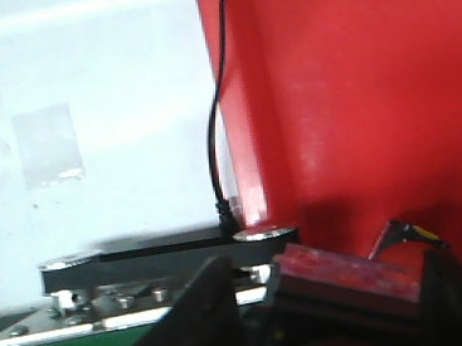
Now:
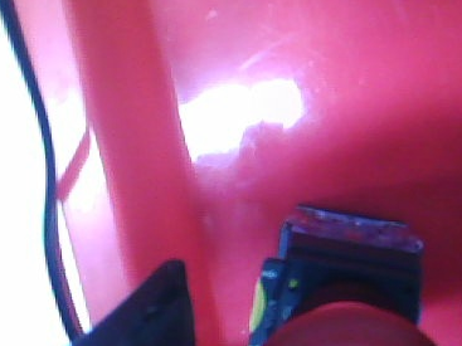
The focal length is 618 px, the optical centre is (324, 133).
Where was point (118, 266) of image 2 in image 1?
[250, 136]
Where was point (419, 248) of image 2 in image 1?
moved
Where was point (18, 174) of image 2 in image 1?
[184, 107]
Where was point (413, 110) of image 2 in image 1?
[403, 60]
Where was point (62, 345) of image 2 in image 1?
[207, 207]
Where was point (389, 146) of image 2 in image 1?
[391, 82]
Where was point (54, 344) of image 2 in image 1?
[202, 207]
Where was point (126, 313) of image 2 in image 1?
on the gripper
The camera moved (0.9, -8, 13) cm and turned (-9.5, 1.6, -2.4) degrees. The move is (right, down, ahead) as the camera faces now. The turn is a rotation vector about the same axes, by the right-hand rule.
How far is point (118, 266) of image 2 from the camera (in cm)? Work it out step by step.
In image 1: (250, 136)
Lens distortion: small
With the camera's turn undone = (250, 136) rotated by (9.5, -1.6, 2.4) degrees = (233, 29)
Parallax in y = 29 - 266 = -237 px
Pixels from centre = 29 - 133 = -104 px
Depth = (focal length * move down - pixels from centre * move ahead) / parallax = (618 * (-8) - (-104) * 13) / (-237) = (-4944 - (-1352)) / (-237) = -3592 / (-237) = 15.2 cm
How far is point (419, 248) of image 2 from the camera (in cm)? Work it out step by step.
In image 1: it moved, so can't triangulate
Estimated depth: about 15.0 cm
